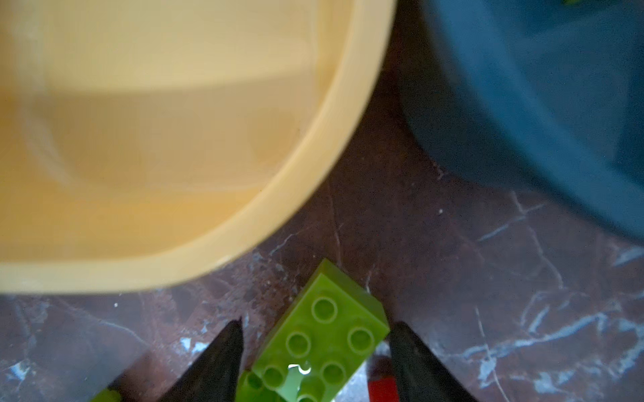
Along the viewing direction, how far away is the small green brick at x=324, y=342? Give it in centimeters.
about 8cm
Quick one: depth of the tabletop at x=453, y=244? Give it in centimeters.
about 10cm
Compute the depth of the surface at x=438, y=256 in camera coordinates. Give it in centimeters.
about 10cm
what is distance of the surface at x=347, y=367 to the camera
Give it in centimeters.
about 8cm
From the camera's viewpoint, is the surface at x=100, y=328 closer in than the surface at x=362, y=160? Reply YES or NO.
NO
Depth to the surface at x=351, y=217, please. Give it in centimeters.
about 10cm
